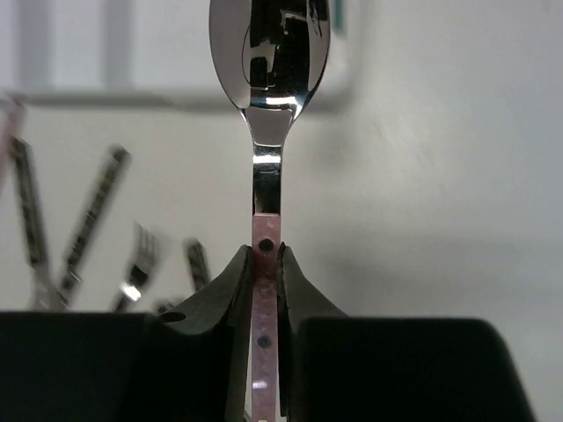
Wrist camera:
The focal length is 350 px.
**What depth does the camera see the spoon at (266, 132) at?
Options: 12.7 cm | 5.1 cm | 8.0 cm | 3.2 cm**
12.7 cm

**What's the camera's distance to point (186, 50)?
Options: 52.3 cm | 26.5 cm**
26.5 cm

**How much distance lies between the spoon at (266, 132) and point (186, 50), point to point?
Options: 18.2 cm | 33.1 cm | 60.1 cm**
18.2 cm

**Could you estimate how far point (344, 258) is from the camera?
Options: 67.5 cm | 41.4 cm | 25.4 cm | 110.0 cm**
25.4 cm

**How far back from the lens is point (456, 147)?
Options: 10.7 cm | 4.9 cm | 49.7 cm | 23.0 cm**
23.0 cm

**Find the depth of point (360, 127).
Options: 13.6 cm | 43.9 cm | 24.4 cm | 7.5 cm**
24.4 cm

**Give me the depth of point (262, 304).
Options: 27.8 cm | 5.8 cm | 61.1 cm | 12.7 cm**
12.7 cm

**Depth reading at point (222, 164)?
Options: 50.0 cm | 27.1 cm | 92.1 cm | 14.7 cm**
27.1 cm

